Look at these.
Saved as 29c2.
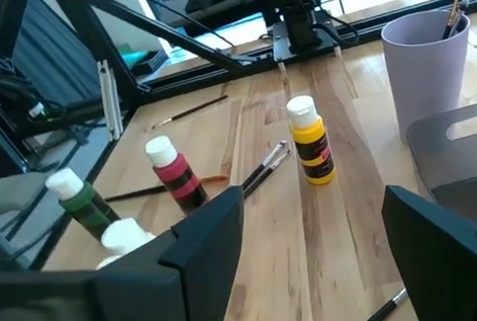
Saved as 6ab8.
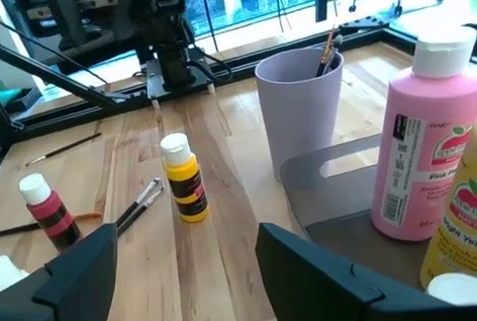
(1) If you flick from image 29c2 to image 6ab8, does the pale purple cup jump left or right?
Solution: left
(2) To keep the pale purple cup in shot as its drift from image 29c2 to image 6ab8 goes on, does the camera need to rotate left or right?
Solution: left
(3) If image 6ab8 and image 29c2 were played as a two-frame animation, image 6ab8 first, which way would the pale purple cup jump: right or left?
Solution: right
